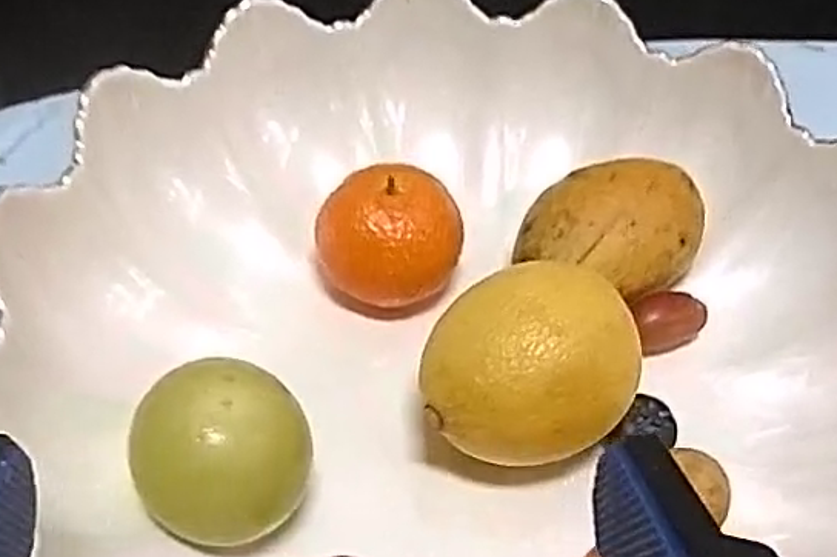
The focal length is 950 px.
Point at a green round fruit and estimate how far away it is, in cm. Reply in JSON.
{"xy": [220, 453], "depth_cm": 22.0}
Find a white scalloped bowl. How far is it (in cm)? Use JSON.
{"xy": [96, 140], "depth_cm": 28.5}
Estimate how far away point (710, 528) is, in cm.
9.2
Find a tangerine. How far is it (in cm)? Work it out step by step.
Pixel: (391, 236)
Opposite edges: (383, 315), (393, 163)
Size in pixels = √((393 − 383)² + (315 − 163)²) = 152 px
Physical size ≈ 4.7 cm
Distance from the camera = focal length × physical size ÷ size in pixels = 950 × 4.7 ÷ 152 = 29.4 cm
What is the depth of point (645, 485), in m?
0.101
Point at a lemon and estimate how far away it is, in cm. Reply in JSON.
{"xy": [528, 365], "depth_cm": 23.1}
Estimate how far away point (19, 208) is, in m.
0.256
